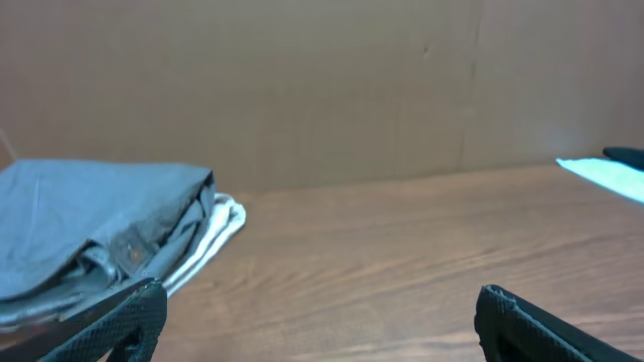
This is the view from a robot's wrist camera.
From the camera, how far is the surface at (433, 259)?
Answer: 16.6 inches
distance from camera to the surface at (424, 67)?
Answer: 22.7 inches
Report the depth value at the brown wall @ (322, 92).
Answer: 22.3 inches
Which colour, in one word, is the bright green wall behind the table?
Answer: Brown
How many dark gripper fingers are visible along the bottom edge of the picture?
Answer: There are two dark gripper fingers visible.
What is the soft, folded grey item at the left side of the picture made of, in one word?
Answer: Fabric
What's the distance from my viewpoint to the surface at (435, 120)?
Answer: 24.5 inches
